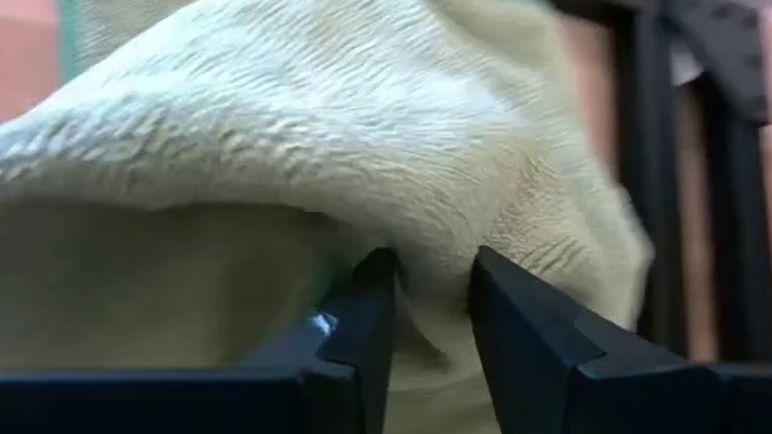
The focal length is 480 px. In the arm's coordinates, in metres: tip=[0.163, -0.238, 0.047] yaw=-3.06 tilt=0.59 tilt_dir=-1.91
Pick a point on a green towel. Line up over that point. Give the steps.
Green towel: pixel (427, 256)
Going straight down, the gripper lands at: (442, 274)
Error right in the image ≈ -0.007 m
Error up in the image ≈ 0.004 m
Image right, in the arm's axes = (cos(yaw), sin(yaw)) = (cos(-3.06), sin(-3.06)) = (-0.997, -0.082)
Image up, in the arm's axes = (-sin(yaw), cos(yaw)) = (0.082, -0.997)
Move = error right × image right + error up × image up = -0.007 × (-0.997, -0.082) + 0.004 × (0.082, -0.997) = (0.007, -0.003) m
Target = tip + move = (0.163, -0.238) + (0.007, -0.003) = (0.170, -0.241) m
Distance to move = √(0.007² + (-0.003)²) = 0.008 m
Already lined up (within 0.02 m)? 0.008 < 0.02, so yes
